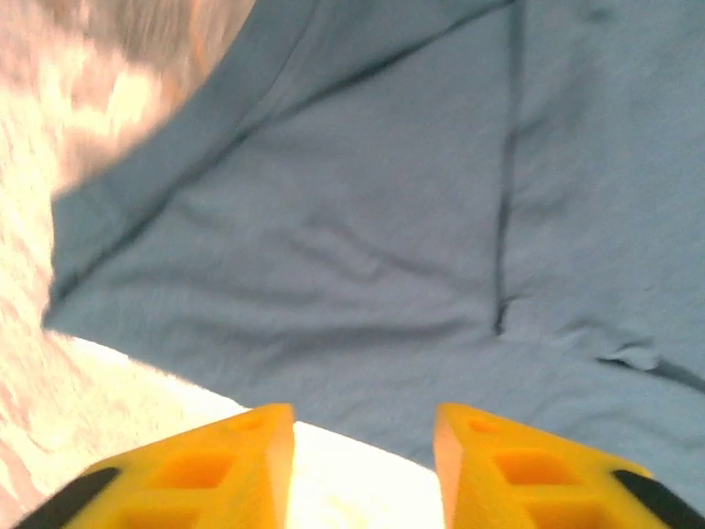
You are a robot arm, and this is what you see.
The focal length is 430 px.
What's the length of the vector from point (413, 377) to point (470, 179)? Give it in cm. 9.6 centimeters
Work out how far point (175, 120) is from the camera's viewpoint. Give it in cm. 15.9 centimeters
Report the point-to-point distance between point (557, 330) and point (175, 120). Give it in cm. 19.7 centimeters
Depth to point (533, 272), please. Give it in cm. 20.5 centimeters
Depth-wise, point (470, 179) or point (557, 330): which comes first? point (470, 179)
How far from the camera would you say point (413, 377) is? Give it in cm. 20.7 centimeters
